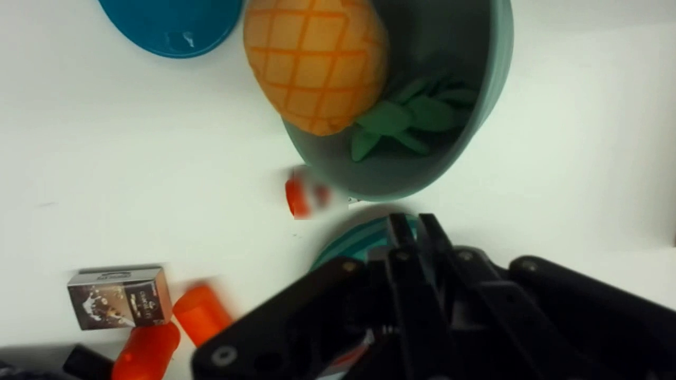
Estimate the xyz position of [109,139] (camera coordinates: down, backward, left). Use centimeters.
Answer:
(-4.1, -30.5, 18.2)

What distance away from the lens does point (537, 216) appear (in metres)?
0.352

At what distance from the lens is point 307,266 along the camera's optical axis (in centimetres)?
35.9

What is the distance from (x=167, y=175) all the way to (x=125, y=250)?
0.084 metres

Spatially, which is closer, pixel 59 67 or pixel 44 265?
pixel 59 67

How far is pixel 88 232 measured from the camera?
0.333m

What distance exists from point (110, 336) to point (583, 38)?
1.599ft

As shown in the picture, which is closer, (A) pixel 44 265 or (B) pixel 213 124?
(B) pixel 213 124

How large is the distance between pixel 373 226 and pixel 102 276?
24.1cm

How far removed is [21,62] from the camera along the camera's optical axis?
280mm

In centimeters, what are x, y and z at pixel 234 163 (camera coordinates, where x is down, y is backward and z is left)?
(-2.3, -31.8, 8.7)

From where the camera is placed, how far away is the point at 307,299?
0.104 metres

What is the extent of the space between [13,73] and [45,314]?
219 mm

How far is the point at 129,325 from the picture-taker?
13.64 inches

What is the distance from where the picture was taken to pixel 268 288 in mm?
365

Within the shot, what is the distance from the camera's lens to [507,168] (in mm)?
334

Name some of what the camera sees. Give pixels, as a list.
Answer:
- pineapple (317, 63)
- pale mint-green bowl (499, 58)

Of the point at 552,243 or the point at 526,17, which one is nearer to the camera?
the point at 526,17
